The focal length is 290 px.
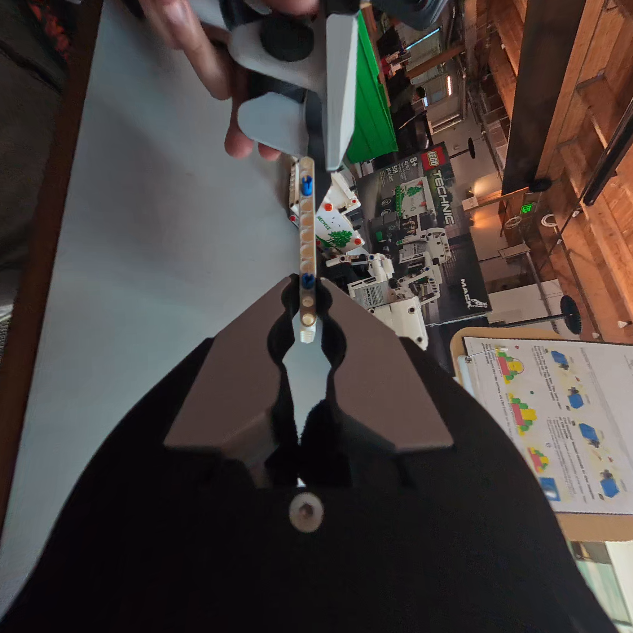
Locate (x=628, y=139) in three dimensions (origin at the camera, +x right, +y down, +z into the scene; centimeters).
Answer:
(356.5, -202.2, 336.2)

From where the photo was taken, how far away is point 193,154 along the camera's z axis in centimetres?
19.8

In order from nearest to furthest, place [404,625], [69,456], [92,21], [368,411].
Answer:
1. [404,625]
2. [368,411]
3. [69,456]
4. [92,21]

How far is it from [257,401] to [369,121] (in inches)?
24.86

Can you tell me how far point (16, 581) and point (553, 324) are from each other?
603.4 cm

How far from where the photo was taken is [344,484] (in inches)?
7.35

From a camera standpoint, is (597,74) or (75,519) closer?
(75,519)

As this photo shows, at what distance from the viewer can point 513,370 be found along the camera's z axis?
0.55 meters

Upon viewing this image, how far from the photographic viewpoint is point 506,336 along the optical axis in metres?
0.58

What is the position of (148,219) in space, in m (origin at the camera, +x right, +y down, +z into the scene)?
(-0.092, -0.053, 0.155)

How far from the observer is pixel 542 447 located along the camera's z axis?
494mm

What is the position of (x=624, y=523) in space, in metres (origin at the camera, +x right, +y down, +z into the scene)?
(0.461, 0.310, 0.450)

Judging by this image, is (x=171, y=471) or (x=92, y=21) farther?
(x=92, y=21)

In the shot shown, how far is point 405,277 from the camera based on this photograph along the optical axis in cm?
58.6

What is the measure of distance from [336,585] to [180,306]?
0.495 feet

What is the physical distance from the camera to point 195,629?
39 millimetres

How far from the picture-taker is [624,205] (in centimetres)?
441.1

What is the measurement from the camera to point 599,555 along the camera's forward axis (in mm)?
4530

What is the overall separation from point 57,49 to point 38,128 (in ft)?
3.11

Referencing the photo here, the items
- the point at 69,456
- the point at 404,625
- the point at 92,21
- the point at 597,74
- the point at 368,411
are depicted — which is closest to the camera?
the point at 404,625

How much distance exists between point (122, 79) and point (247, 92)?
6.9 cm

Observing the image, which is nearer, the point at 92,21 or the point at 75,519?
the point at 75,519

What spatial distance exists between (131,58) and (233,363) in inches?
8.03
